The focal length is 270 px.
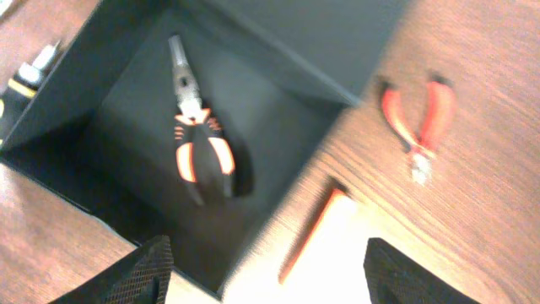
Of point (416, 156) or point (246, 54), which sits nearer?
point (246, 54)

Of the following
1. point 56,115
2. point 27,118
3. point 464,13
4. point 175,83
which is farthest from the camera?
point 464,13

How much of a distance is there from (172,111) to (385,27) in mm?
210

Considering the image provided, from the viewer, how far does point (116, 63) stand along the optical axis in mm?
255

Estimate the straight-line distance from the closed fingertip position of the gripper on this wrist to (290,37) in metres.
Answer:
0.161

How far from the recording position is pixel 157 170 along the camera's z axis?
0.279m

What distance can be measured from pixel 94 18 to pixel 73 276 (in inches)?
9.94

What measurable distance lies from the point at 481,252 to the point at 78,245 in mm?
433

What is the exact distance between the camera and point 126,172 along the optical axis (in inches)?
10.91

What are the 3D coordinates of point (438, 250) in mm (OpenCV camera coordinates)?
(188, 109, 298)

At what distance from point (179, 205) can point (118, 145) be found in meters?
0.086

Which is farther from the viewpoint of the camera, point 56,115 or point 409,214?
point 409,214

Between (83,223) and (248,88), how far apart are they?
21.9cm

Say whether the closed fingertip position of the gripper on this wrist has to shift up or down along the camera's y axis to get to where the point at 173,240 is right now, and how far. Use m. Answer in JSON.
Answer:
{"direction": "down", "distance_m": 0.046}

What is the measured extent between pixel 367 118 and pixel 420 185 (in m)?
0.093

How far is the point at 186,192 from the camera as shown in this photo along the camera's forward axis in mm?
279

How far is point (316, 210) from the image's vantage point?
29.0 cm

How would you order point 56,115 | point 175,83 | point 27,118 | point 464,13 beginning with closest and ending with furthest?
point 27,118, point 56,115, point 175,83, point 464,13

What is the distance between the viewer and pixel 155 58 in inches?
10.85

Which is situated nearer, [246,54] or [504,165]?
[246,54]

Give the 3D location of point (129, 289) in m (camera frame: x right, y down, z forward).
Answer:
(-0.035, 0.035, 0.068)

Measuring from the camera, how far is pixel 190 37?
27.6 centimetres

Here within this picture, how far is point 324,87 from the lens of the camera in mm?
212

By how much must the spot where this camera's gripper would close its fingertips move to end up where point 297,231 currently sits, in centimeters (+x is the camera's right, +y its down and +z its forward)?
(3.2, 5.1, 19.5)

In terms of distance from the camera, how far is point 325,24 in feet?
0.705

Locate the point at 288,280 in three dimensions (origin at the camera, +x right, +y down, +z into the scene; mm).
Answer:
(22, 138, 291)

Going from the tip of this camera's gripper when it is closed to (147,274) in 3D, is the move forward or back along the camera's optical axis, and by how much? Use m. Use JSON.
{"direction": "back", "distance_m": 0.017}
